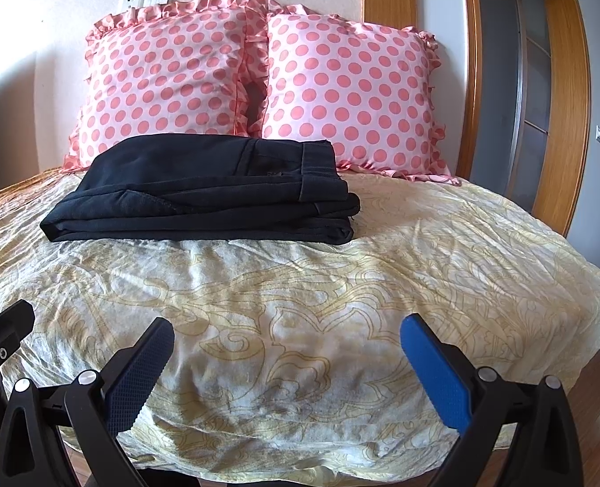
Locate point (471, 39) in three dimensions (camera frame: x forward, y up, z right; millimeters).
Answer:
(540, 628, 543)

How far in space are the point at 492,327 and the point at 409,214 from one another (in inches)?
8.02

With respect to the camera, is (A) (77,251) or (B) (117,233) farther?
(B) (117,233)

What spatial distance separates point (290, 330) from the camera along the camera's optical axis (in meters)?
0.140

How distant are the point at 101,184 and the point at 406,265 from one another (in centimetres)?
32.4

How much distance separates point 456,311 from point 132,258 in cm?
24.5

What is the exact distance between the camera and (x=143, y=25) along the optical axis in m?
0.425

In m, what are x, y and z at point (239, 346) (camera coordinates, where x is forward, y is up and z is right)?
(0.125, -0.050, -0.029)

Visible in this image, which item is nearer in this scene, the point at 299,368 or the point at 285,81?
the point at 299,368

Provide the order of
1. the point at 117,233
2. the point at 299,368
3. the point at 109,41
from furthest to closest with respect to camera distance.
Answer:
the point at 109,41, the point at 117,233, the point at 299,368

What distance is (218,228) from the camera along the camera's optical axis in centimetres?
22.1

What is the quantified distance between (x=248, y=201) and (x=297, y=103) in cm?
36.4

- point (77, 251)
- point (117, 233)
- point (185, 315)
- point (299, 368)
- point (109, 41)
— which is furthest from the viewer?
point (109, 41)

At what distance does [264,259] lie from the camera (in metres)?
0.209

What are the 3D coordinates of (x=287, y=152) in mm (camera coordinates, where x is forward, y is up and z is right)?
(320, 111, -15)

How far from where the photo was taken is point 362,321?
0.148m

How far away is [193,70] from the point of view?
467 millimetres

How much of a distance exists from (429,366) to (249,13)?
2.359 feet

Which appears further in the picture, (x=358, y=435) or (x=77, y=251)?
(x=77, y=251)

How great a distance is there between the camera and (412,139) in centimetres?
50.7

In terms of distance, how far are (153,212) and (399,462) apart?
1.006ft

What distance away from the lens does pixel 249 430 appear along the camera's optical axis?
5.23 inches

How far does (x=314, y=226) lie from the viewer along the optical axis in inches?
9.40
